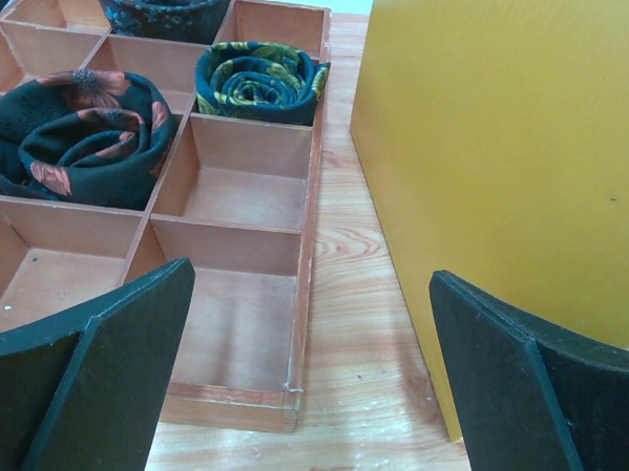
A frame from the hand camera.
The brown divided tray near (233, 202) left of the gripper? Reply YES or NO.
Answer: YES
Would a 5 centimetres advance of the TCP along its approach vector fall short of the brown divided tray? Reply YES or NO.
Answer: YES
